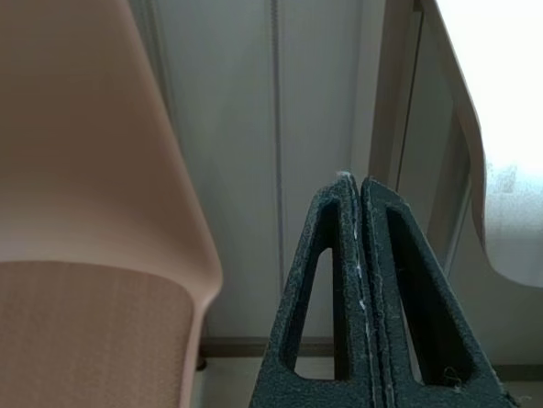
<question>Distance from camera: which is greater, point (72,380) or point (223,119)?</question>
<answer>Point (223,119), I'd say.</answer>
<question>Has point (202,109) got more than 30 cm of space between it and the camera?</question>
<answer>Yep.</answer>
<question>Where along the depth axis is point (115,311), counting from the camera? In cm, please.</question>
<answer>Depth: 56 cm.</answer>
